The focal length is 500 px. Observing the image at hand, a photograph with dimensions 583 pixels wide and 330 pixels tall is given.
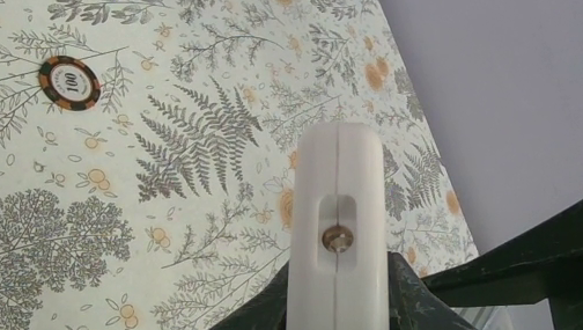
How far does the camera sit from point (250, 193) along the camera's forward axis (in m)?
0.463

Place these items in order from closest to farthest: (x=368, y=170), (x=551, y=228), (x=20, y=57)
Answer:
1. (x=368, y=170)
2. (x=551, y=228)
3. (x=20, y=57)

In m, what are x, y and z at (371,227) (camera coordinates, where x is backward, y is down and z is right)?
(-0.085, 0.011, 0.014)

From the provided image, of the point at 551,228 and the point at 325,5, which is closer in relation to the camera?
the point at 551,228

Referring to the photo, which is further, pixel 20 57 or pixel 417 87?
pixel 417 87

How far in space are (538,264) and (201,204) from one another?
30.3 cm

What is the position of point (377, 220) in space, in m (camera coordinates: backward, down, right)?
(-0.087, 0.010, 0.015)

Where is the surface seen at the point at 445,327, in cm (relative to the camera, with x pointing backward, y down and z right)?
(-8.3, 2.8, 2.7)

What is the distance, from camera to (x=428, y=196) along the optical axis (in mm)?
713

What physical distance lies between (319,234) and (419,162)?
66.3 centimetres

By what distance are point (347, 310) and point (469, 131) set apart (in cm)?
74.5

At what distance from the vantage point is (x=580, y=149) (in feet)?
2.205

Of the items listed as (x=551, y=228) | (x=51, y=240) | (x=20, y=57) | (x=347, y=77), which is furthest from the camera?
(x=347, y=77)

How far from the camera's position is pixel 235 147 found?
0.467m

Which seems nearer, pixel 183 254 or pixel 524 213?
pixel 183 254

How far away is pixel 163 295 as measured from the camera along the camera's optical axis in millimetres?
370

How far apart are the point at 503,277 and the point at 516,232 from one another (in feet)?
2.156

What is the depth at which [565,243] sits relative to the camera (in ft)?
0.512

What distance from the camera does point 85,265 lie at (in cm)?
33.9

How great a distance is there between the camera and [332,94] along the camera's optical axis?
23.97 inches

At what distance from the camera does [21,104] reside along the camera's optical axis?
1.134 ft

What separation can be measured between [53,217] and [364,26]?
1.696 ft

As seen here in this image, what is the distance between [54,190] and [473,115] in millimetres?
610
